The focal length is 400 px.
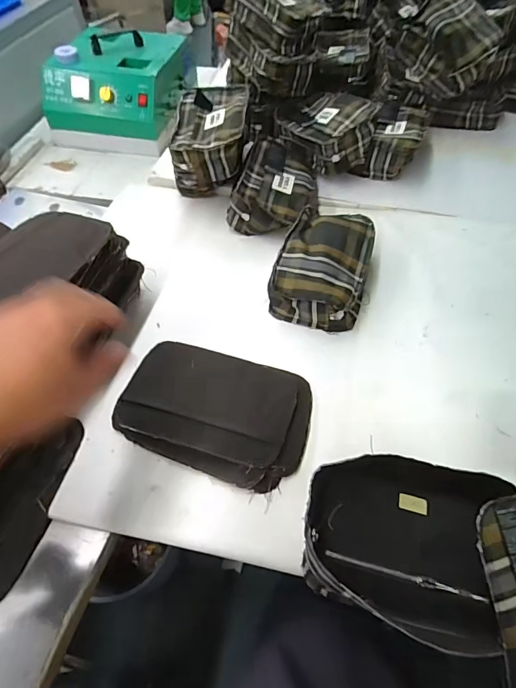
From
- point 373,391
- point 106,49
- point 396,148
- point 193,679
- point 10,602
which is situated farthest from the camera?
point 106,49

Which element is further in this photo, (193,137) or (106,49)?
(106,49)

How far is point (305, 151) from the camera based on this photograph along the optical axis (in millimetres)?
802

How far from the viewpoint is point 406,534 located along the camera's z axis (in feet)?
1.33

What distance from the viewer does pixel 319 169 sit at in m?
0.76

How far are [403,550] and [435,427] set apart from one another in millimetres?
157

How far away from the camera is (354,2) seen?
906 mm

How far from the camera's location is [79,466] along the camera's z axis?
45.1cm

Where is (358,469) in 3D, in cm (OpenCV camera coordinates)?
(11.0, 13.7, 43.9)

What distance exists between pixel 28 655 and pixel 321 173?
82.0cm

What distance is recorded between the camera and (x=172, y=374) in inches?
19.58

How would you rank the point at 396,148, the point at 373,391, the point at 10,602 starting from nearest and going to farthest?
the point at 10,602 < the point at 373,391 < the point at 396,148

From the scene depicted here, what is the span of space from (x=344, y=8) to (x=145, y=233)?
0.73 meters

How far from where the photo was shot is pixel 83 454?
458 mm

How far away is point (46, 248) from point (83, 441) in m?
0.23

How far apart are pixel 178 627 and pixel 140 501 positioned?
2.344ft

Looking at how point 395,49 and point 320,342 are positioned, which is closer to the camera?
point 320,342

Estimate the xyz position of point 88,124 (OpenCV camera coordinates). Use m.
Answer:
(-0.447, -0.580, 1.073)

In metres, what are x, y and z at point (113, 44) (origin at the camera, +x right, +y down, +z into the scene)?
(-0.390, -0.807, 1.098)

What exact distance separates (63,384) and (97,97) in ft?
3.40

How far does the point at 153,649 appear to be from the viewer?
91.7 cm

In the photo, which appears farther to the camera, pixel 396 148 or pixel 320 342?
pixel 396 148

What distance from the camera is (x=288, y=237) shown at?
0.59m
